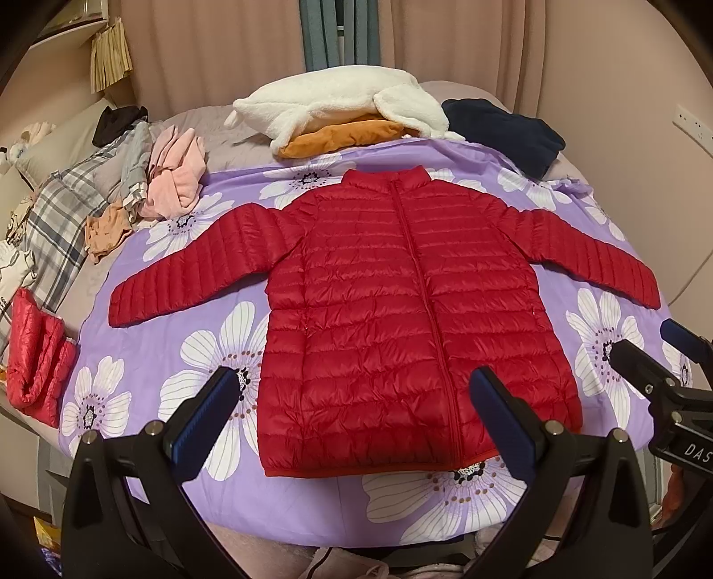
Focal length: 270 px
Looking through the camera, pixel (290, 487) is about 7.0 inches away.
For pixel (344, 269) versus pixel (130, 222), closer to the camera is pixel (344, 269).
The vector from pixel (187, 347) to pixel (344, 269) has a length of 8.0 inches.
The picture puts pixel (128, 297) at a depth of 11.3 inches.
Taking depth into account, pixel (128, 297) and pixel (130, 222) are 10.7 inches apart.
Along the camera's viewing axis, pixel (250, 371) is 9.8 inches out.
Along the camera's viewing axis, pixel (187, 347) is 10.7 inches out.
The range from the camera to pixel (463, 282) is 11.2 inches.
